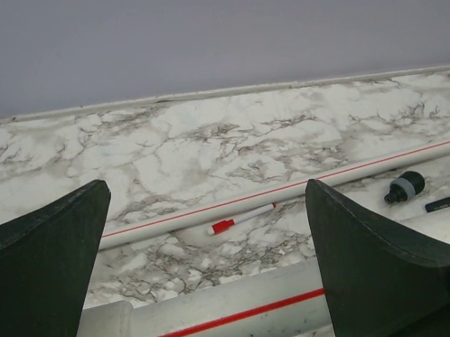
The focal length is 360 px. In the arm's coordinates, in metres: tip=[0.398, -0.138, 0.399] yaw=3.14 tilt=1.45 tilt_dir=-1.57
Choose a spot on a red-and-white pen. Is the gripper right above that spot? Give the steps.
Red-and-white pen: pixel (223, 225)
Where the gripper would land: (219, 313)
Gap right in the image ~ 0.005 m
Gap up in the image ~ 0.120 m
Image right, in the arm's axes = (cos(yaw), sin(yaw)) = (cos(3.14), sin(3.14)) = (-1.000, 0.002)
Image up, in the arm's axes = (-sin(yaw), cos(yaw)) = (-0.002, -1.000)
Move = gap right * image right + gap up * image up = 0.005 * (-1.000, 0.002) + 0.120 * (-0.002, -1.000) = (-0.005, -0.120) m
Target = tip + move = (0.398, -0.138) + (-0.005, -0.120) = (0.393, -0.258) m
Distance to move = sqrt((-0.005)**2 + (-0.120)**2) = 0.120 m
Lined up (within 0.02 m)? 0.120 >= 0.02, so no
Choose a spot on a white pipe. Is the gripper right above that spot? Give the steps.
White pipe: pixel (159, 225)
Where the gripper would land: (219, 313)
Gap right in the image ~ -0.091 m
Gap up in the image ~ 0.119 m
Image right, in the arm's axes = (cos(yaw), sin(yaw)) = (cos(3.14), sin(3.14)) = (-1.000, 0.002)
Image up, in the arm's axes = (-sin(yaw), cos(yaw)) = (-0.002, -1.000)
Move = gap right * image right + gap up * image up = -0.091 * (-1.000, 0.002) + 0.119 * (-0.002, -1.000) = (0.091, -0.119) m
Target = tip + move = (0.398, -0.138) + (0.091, -0.119) = (0.489, -0.257) m
Distance to move = sqrt(0.091**2 + (-0.119)**2) = 0.150 m
Lined up (within 0.02 m)? 0.150 >= 0.02, so no
